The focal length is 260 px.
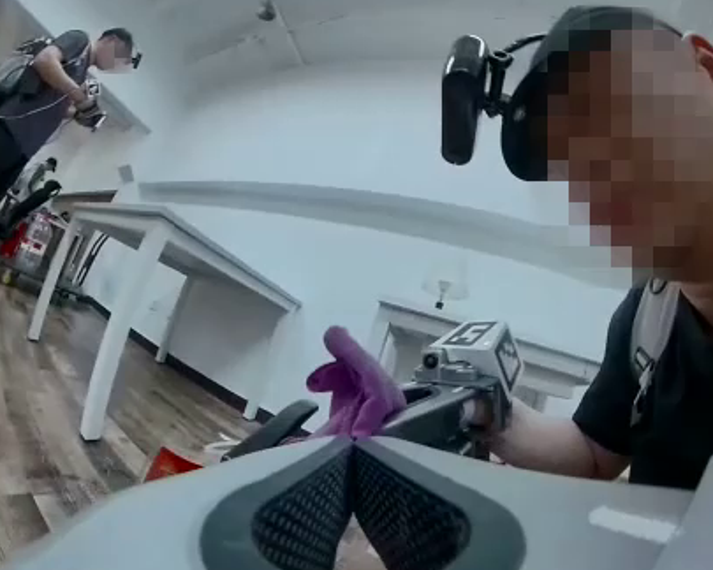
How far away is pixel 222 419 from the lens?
1152 millimetres

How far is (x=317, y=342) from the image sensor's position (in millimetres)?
1413

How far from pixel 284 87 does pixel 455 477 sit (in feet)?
9.741

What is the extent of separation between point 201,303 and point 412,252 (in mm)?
1449

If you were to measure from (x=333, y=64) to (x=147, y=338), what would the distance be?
9.644 feet

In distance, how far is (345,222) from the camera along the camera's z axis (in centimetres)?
163.3

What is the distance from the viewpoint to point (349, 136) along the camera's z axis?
1.740 meters

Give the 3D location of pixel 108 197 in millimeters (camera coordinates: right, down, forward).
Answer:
(-3191, -1208, 2615)

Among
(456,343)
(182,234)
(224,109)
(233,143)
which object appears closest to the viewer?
(456,343)

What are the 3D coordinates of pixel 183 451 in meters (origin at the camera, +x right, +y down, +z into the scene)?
(-0.613, 0.584, 0.731)

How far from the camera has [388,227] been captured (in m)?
1.549

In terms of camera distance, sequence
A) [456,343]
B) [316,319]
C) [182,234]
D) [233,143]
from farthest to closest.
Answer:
[233,143]
[316,319]
[182,234]
[456,343]

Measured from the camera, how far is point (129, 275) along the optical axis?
62.5 centimetres

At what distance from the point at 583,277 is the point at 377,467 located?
1651 mm

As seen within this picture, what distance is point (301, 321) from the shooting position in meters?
1.479

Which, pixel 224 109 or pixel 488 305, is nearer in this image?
pixel 488 305

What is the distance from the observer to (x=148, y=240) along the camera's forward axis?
0.653 metres

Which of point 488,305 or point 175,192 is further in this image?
point 175,192

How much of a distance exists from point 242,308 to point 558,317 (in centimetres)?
180.8

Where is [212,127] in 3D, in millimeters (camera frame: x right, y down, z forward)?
(-1413, -1601, 2269)

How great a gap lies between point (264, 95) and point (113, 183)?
2267mm

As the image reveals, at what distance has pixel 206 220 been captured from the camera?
1982 millimetres

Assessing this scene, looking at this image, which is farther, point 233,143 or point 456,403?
point 233,143
